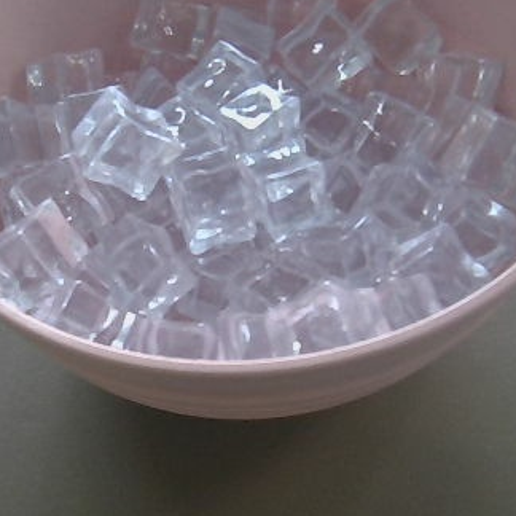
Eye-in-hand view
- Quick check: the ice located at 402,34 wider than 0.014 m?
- yes
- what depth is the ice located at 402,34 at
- Maybe 10.1 in.
